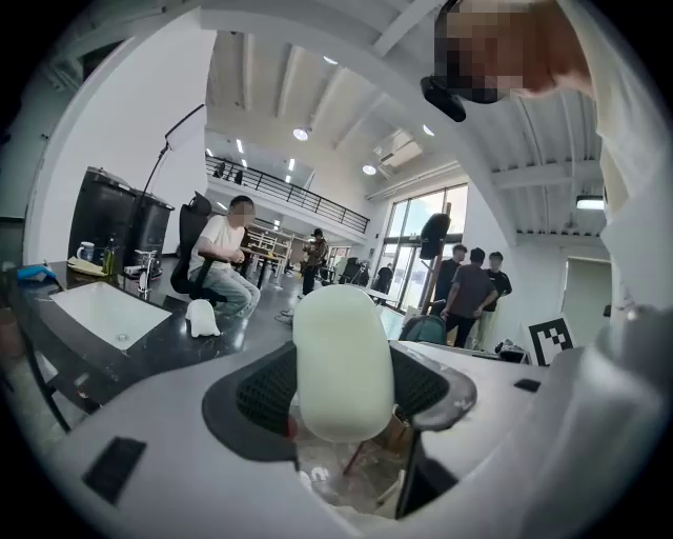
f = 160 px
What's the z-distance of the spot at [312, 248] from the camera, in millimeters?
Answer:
3463 mm
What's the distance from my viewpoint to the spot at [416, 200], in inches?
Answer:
215.9 in
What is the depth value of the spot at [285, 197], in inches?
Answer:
236.5 in
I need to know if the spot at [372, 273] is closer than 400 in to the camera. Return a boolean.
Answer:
true
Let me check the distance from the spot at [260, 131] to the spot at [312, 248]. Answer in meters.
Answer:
5.543 m
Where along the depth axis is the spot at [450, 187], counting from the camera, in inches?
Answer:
163.6 in
